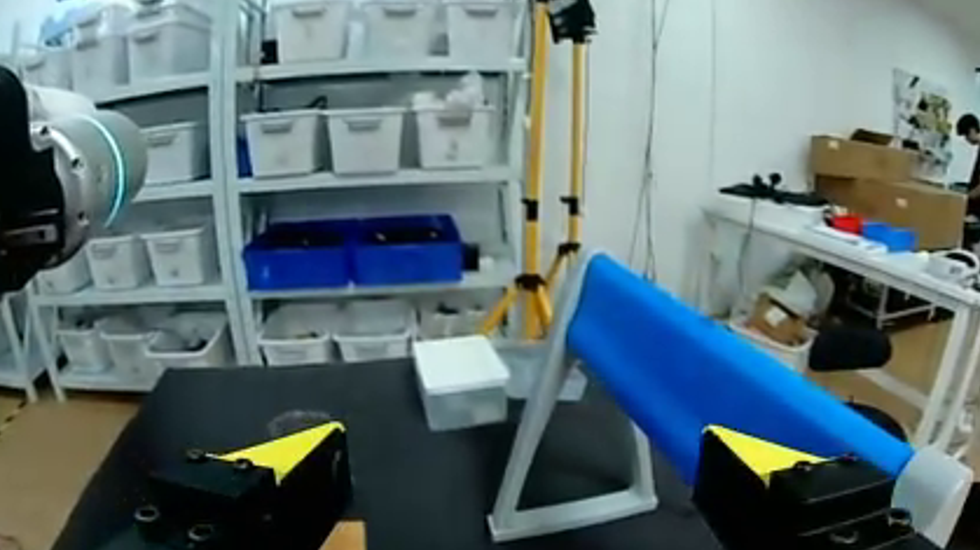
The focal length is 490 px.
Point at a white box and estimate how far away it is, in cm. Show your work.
Pixel: (461, 373)
Edge pixels: (418, 389), (508, 373)
Size in the image = √((508 - 418)² + (389 - 373)²) = 91 px
Real size ≈ 11.0 cm
Distance from the camera = focal length × real size / size in the image = 490 × 11.0 / 91 = 59.2 cm
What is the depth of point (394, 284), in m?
1.788
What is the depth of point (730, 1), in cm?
251.8
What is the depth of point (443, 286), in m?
1.853
